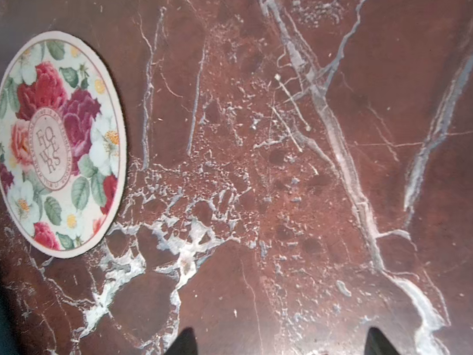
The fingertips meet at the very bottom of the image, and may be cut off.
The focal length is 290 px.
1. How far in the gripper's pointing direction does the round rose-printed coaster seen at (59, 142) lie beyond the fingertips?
Only counting the approach direction, the round rose-printed coaster seen at (59, 142) is forward of the fingertip plane by 0.170 m.
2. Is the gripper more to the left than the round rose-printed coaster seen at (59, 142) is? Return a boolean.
False
